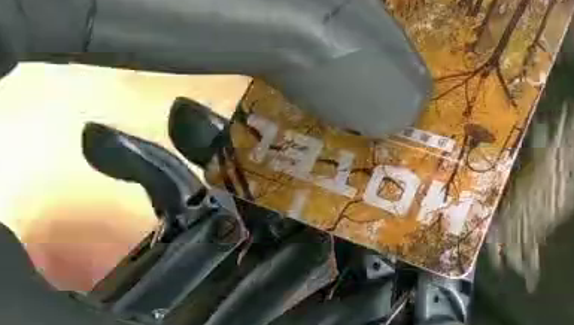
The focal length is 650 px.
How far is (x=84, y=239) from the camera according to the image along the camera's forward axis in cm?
58.1

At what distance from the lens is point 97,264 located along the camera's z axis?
0.60 m

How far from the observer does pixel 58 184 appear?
545mm

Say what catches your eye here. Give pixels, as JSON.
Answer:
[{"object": "card", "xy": [437, 46]}]

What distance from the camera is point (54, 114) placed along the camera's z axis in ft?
1.70

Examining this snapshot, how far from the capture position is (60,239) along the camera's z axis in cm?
56.8

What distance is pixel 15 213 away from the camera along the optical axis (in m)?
0.54

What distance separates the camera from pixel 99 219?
57.9 cm

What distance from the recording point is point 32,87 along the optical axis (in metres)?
0.50
